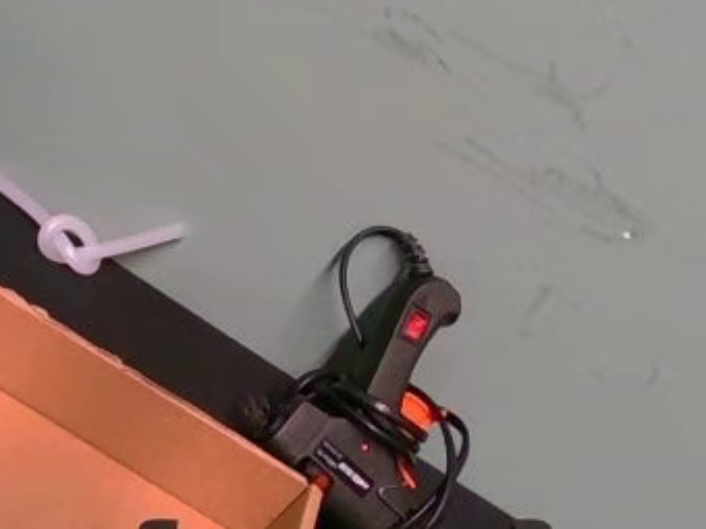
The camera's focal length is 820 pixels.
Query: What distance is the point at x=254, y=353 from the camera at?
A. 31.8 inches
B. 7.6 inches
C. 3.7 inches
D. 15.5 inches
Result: D
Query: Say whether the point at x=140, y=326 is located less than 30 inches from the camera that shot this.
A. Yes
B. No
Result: A
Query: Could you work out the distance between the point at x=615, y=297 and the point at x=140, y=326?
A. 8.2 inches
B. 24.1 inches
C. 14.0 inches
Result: A
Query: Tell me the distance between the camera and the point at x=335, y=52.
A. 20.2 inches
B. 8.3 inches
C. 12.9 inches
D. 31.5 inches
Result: C
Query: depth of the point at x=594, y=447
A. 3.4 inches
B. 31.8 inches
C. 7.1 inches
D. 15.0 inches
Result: D
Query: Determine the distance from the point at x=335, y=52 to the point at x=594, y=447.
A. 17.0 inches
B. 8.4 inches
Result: B
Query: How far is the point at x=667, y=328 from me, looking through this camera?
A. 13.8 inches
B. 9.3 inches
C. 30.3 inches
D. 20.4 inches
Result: A
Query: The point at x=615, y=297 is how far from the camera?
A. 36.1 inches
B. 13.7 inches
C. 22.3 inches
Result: B
